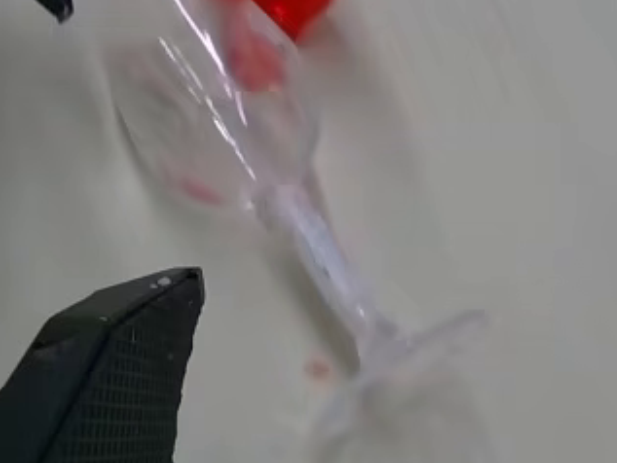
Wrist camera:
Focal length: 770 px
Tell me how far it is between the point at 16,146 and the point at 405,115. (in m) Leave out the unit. 0.173
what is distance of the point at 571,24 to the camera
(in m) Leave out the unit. 0.456
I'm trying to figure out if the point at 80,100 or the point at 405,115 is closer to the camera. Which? point at 80,100
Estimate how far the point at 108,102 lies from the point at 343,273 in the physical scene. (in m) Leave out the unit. 0.119
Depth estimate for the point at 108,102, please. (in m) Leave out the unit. 0.320
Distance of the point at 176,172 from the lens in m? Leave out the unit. 0.310
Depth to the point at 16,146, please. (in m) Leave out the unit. 0.299
